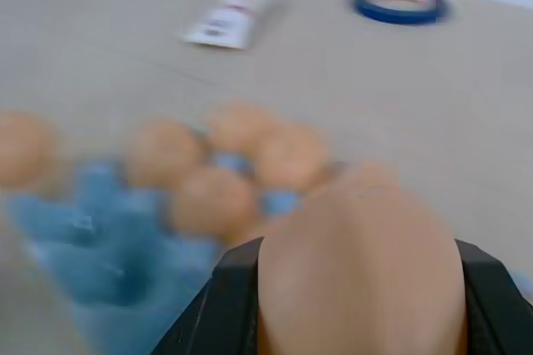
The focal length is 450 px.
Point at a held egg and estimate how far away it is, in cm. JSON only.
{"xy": [361, 318], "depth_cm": 6.4}
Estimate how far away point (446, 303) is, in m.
0.07
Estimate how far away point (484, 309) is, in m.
0.07
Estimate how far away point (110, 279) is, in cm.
19.6
